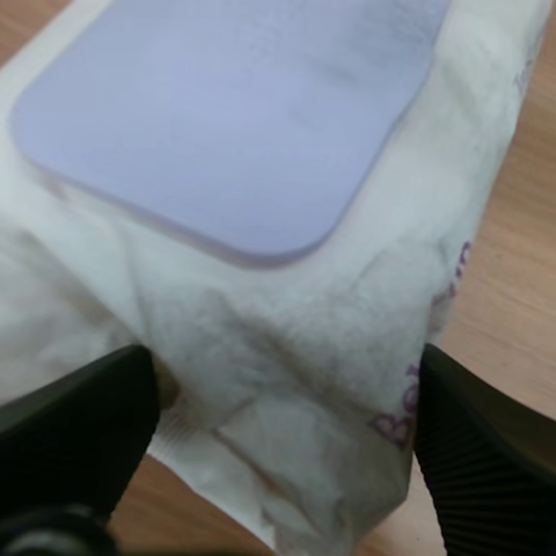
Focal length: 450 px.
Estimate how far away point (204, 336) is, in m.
0.08
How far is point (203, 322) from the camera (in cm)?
7.8
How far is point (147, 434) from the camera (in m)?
0.10
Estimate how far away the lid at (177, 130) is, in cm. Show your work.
Real size ~ 7.1 cm
Endpoints: (12, 130), (390, 130)
Apparent size = 390 - 12 = 378 px
Depth = focal length * real size / apparent size = 450 * 7.1 / 378 = 8.5 cm
